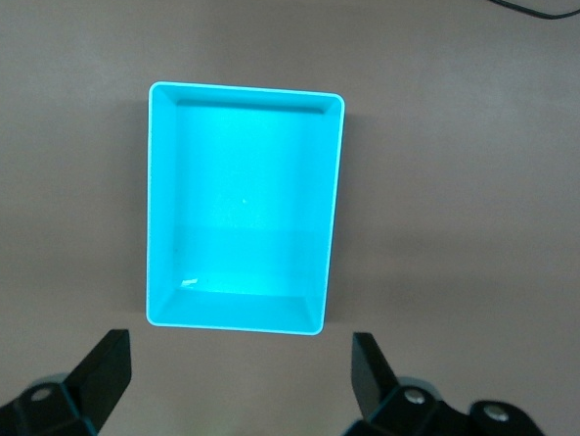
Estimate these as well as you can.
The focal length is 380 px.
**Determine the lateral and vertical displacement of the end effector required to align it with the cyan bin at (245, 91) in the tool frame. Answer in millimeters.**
Move the gripper 15mm to the left and 159mm up.

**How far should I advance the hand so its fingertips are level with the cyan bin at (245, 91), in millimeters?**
I'd say 320mm.

